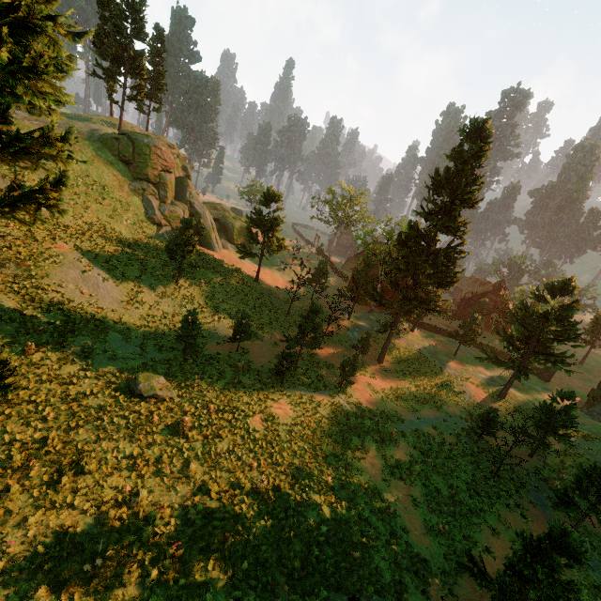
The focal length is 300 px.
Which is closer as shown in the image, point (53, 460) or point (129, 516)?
point (129, 516)

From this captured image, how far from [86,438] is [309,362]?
19711mm

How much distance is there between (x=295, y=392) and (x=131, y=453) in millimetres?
11505

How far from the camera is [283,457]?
15656mm

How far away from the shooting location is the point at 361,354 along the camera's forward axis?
114ft

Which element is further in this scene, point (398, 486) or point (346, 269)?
point (346, 269)

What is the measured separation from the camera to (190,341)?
2384cm

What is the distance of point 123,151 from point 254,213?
54.4 ft

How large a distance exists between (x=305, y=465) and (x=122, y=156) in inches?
1464

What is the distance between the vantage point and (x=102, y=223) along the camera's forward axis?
30.8 metres

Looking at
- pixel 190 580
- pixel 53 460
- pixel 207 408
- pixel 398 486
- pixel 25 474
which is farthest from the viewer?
pixel 398 486

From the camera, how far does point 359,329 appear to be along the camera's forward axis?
3888 centimetres

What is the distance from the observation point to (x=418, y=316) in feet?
132

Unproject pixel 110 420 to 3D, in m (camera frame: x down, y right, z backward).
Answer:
(5.18, -8.22, -12.99)

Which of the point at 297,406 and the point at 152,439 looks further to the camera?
the point at 297,406

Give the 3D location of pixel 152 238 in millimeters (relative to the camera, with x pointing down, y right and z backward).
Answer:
(-7189, -17027, -34594)

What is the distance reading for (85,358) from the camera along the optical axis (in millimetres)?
15984

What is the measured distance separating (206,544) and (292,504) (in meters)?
4.30

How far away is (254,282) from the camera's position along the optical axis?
3753 cm

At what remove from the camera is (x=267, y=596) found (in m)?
9.23

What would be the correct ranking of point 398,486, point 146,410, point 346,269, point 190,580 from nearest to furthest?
point 190,580 → point 146,410 → point 398,486 → point 346,269

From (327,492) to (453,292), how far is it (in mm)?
67357

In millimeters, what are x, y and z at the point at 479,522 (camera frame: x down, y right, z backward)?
(12576, 10130, -17016)
